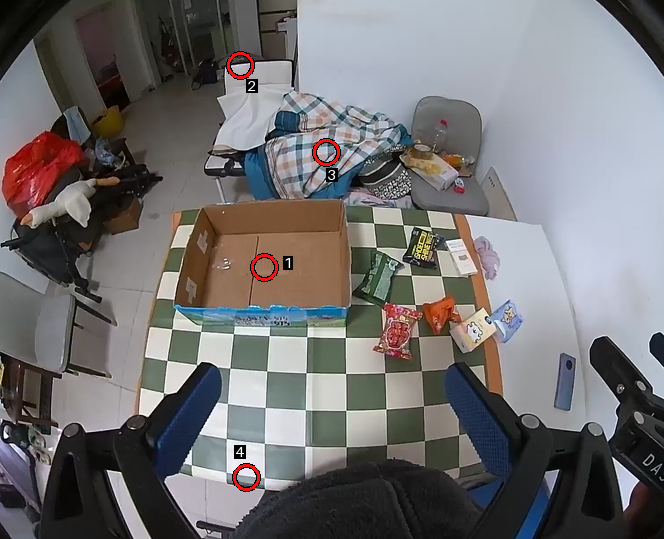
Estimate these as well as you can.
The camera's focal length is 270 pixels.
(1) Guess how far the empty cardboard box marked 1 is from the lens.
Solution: Roughly 0.609 m.
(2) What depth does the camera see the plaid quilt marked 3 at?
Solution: Roughly 1.091 m.
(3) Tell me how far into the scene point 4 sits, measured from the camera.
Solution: Roughly 0.392 m.
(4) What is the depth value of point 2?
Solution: Roughly 1.081 m.
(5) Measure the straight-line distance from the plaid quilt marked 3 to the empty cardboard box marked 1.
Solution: Roughly 0.704 m.
